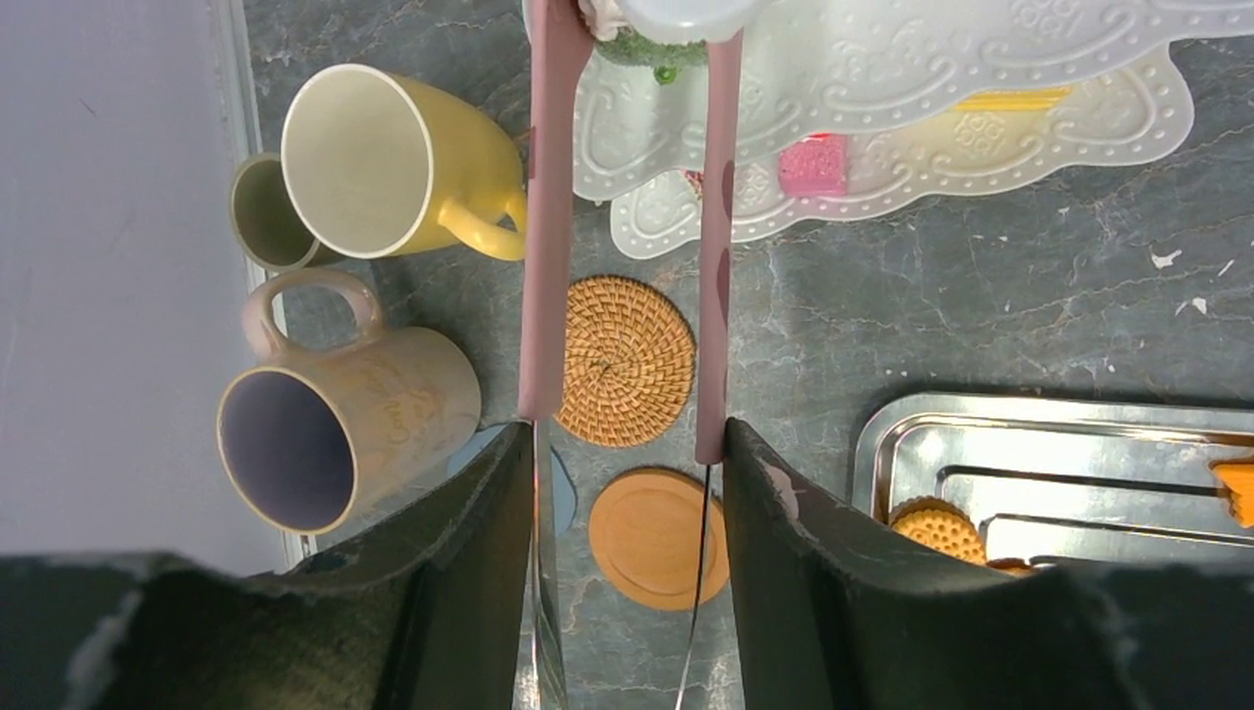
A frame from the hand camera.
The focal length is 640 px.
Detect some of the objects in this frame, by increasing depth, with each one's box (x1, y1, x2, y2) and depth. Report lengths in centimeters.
1. white decorative tray: [574, 0, 1254, 201], 17.4 cm
2. white decorative tray: [611, 46, 1193, 259], 25.0 cm
3. pink sponge block: [779, 133, 847, 198], 27.1 cm
4. metal tray: [852, 393, 1254, 565], 31.3 cm
5. yellow mug: [281, 64, 526, 260], 31.3 cm
6. beige mug: [217, 269, 481, 534], 35.0 cm
7. woven round coaster: [556, 277, 695, 447], 35.9 cm
8. green cup: [229, 152, 343, 272], 37.3 cm
9. orange round coaster: [589, 467, 729, 611], 38.0 cm
10. blue round coaster: [447, 425, 577, 534], 39.6 cm

